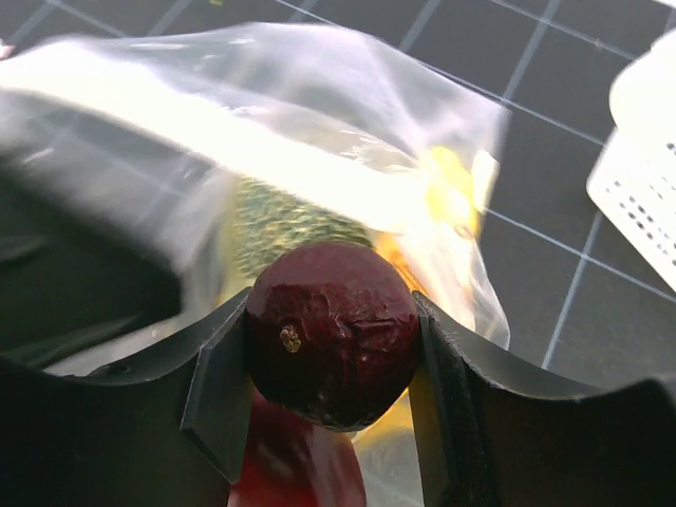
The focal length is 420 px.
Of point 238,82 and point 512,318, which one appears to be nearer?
point 512,318

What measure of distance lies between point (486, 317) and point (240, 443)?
0.23 m

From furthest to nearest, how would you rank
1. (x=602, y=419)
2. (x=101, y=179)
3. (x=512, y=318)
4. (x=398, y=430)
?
(x=101, y=179), (x=512, y=318), (x=398, y=430), (x=602, y=419)

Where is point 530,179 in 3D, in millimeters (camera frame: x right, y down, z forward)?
(157, -61, 339)

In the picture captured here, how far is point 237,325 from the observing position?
11.2 cm

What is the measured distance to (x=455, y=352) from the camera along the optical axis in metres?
0.09

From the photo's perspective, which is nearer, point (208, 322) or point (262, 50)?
point (208, 322)

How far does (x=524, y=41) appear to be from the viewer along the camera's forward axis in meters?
0.39

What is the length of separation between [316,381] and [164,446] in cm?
4.5

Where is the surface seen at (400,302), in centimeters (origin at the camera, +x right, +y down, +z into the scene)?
(1.7, 1.4, 11.3)

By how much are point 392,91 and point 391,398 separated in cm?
31.2

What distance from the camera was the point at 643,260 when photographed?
1.045ft

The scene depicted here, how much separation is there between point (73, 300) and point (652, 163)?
284mm

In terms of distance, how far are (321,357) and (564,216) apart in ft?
0.97

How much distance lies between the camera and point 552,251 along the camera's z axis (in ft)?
1.05

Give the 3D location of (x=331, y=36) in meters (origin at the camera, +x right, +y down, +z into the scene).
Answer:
(-0.008, -0.200, 0.379)

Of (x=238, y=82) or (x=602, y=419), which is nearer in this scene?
(x=602, y=419)

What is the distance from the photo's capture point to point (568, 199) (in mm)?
334

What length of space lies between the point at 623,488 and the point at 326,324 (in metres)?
0.07

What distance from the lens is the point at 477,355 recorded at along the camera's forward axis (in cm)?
8.6

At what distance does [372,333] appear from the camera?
0.350ft

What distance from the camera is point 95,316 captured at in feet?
0.27

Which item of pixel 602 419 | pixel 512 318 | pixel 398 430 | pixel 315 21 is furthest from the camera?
pixel 315 21
